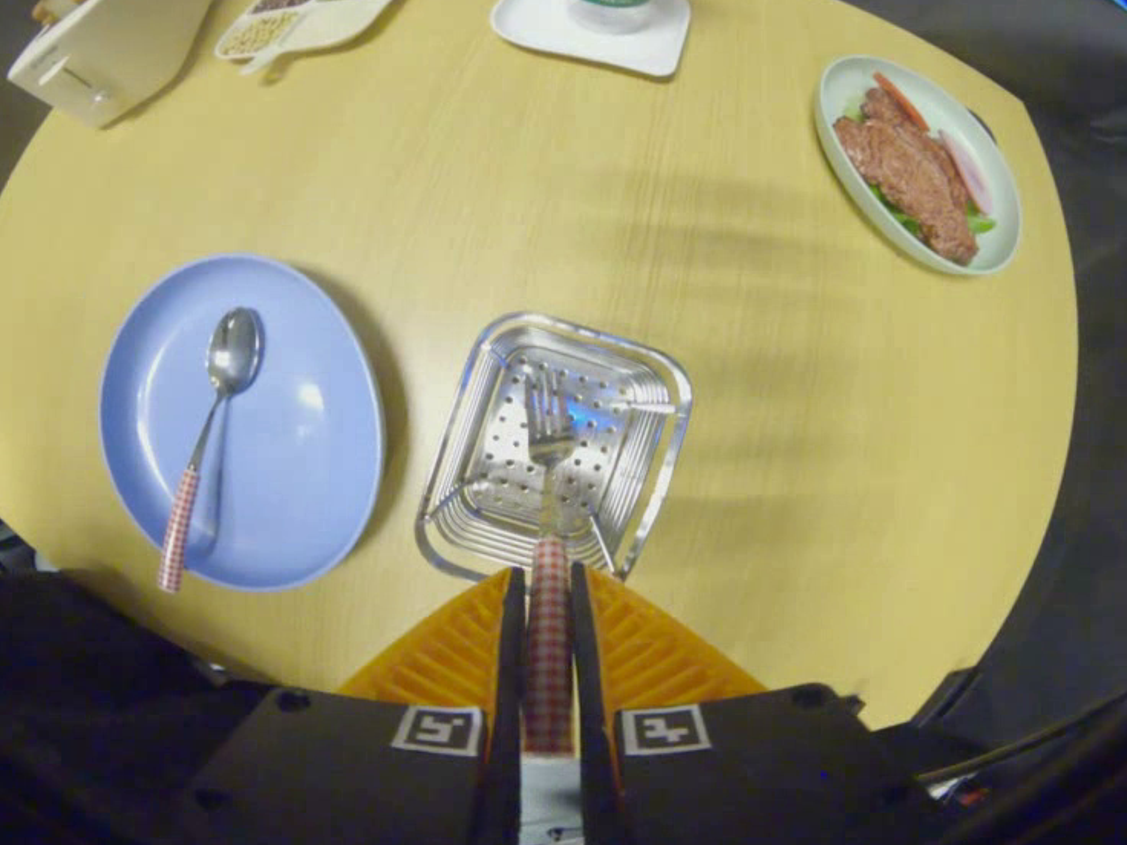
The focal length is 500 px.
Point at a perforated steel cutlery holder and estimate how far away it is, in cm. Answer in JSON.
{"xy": [645, 383], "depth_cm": 25.8}
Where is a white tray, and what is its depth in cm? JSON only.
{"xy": [552, 17], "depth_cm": 27.2}
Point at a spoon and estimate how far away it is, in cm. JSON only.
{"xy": [233, 348], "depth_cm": 25.1}
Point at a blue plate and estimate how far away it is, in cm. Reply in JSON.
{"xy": [300, 461], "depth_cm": 25.7}
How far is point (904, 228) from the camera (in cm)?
24.8
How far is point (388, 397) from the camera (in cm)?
26.7
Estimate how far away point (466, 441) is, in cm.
25.8
